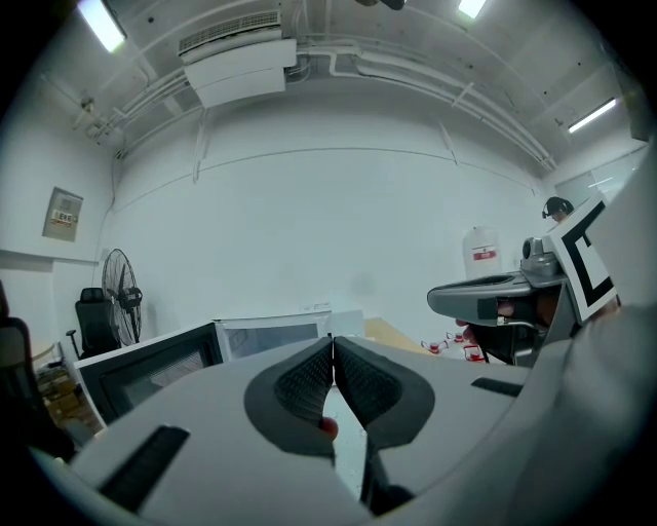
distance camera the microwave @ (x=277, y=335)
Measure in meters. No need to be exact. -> 0.64 m from the camera.
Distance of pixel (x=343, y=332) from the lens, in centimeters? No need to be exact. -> The depth is 37 cm.
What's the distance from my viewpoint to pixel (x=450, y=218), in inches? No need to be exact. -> Depth: 46 in.
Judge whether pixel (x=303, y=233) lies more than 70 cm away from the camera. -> yes
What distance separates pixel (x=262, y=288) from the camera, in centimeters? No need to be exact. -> Maybe 100 cm.
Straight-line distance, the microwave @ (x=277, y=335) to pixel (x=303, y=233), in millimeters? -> About 676 mm, straight-line.
